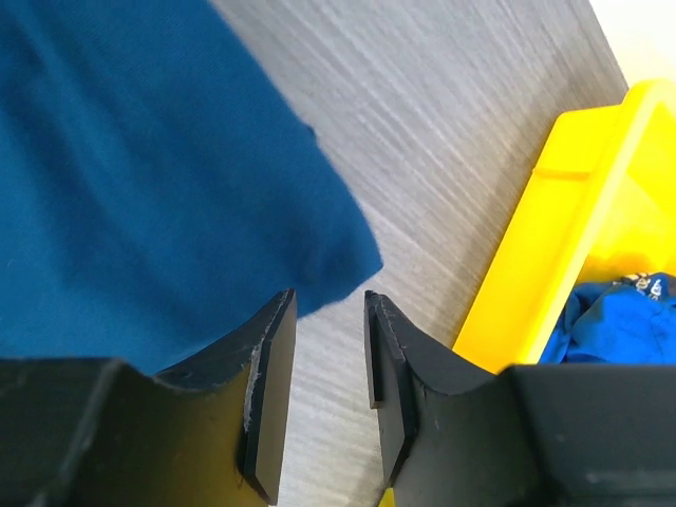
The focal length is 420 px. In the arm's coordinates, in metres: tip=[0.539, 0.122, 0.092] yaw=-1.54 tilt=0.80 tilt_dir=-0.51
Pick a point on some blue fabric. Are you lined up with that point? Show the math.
Blue fabric: pixel (620, 321)
Where the gripper would land, going straight down: (283, 271)
Gap right in the image ~ 0.235 m
Gap up in the image ~ -0.057 m
Image right, in the arm's axes = (cos(yaw), sin(yaw)) = (cos(-1.54), sin(-1.54)) = (0.031, -1.000)
Image up, in the arm's axes = (-sin(yaw), cos(yaw)) = (1.000, 0.031)
Move = gap right * image right + gap up * image up = 0.235 * (0.031, -1.000) + (-0.057) * (1.000, 0.031) = (-0.050, -0.237) m
New position = tip + move = (0.539, 0.122) + (-0.050, -0.237) = (0.489, -0.115) m
Length of the move = sqrt((-0.050)**2 + (-0.237)**2) = 0.242 m
Lined up (within 0.02 m)? 0.242 >= 0.02, so no
